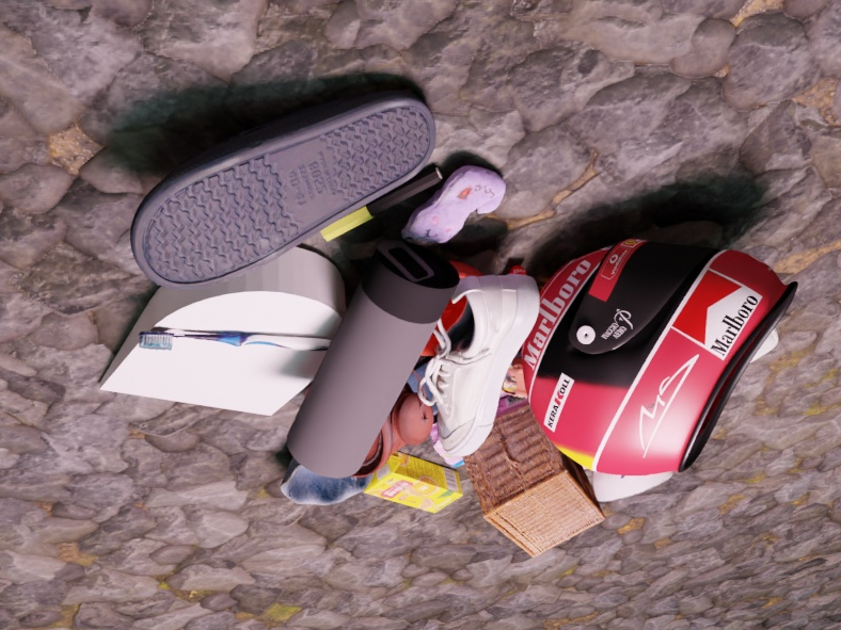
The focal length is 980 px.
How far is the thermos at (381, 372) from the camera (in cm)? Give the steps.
Edges: (425, 248), (312, 472)
Actual span parallel to the image plane ~ 24.2 cm
Span in the image = sqrt((425 - 312)**2 + (472 - 248)**2) = 251 px
Distance from the camera = focal length * actual span / span in the image = 980 * 24.2 / 251 = 94.5 cm
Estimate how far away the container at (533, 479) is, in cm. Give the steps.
Edges: (501, 410), (596, 525)
Actual span parallel to the image plane ~ 18.8 cm
Span in the image = sqrt((596 - 501)**2 + (525 - 410)**2) = 149 px
Distance from the camera = focal length * actual span / span in the image = 980 * 18.8 / 149 = 123.7 cm
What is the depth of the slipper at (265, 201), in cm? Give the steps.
Edges: (134, 258), (431, 110)
Actual span parallel to the image plane ~ 27.5 cm
Span in the image = sqrt((431 - 134)**2 + (258 - 110)**2) = 332 px
Distance from the camera = focal length * actual span / span in the image = 980 * 27.5 / 332 = 81.2 cm
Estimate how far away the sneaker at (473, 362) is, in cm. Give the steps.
Edges: (522, 273), (445, 461)
Actual span parallel to the image plane ~ 20.8 cm
Span in the image = sqrt((522 - 445)**2 + (461 - 273)**2) = 203 px
Distance from the camera = focal length * actual span / span in the image = 980 * 20.8 / 203 = 100.4 cm
